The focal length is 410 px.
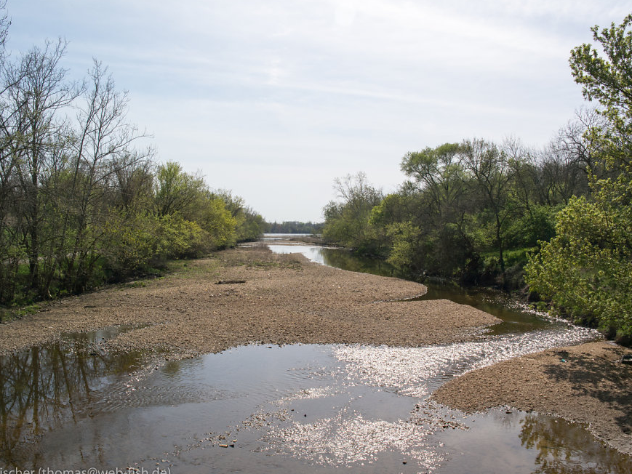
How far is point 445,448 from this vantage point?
26.2 ft

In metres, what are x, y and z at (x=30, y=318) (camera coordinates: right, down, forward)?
(-11.91, 3.41, 16.66)

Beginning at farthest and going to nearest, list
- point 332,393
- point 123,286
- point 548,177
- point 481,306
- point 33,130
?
1. point 548,177
2. point 123,286
3. point 481,306
4. point 33,130
5. point 332,393

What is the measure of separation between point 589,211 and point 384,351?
24.2ft

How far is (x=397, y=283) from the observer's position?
95.0 feet

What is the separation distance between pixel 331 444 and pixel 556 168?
34.7 m

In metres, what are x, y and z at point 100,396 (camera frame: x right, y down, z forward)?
(-5.25, 3.89, 9.83)

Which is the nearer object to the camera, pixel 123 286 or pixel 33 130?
pixel 33 130

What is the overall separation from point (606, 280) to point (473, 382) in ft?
14.8

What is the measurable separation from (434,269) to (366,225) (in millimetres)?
29629

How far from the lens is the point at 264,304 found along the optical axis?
20222 mm

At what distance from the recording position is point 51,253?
782 inches

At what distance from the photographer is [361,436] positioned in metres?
8.39

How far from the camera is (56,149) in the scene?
18793 millimetres

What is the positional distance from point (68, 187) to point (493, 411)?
2275 centimetres

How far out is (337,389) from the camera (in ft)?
35.1

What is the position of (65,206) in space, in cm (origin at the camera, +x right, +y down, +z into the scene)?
(-1257, -155, 2004)

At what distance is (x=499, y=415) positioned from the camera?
941cm

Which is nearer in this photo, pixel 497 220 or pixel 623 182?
pixel 623 182

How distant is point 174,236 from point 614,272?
31.6m

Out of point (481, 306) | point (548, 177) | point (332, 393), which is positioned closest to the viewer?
point (332, 393)

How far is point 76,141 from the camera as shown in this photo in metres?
20.1
